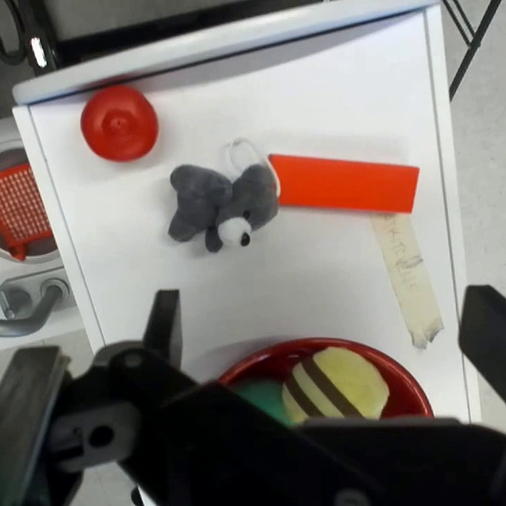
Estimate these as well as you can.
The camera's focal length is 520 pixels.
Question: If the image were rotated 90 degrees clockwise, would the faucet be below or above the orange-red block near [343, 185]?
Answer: above

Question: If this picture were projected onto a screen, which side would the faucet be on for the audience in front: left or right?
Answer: left

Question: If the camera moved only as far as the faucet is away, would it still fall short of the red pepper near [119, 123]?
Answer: no

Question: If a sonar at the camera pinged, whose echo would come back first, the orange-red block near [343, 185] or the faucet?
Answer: the orange-red block

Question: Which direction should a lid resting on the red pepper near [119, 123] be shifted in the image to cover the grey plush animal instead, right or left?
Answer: right

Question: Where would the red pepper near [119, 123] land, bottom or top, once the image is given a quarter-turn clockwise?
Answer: top

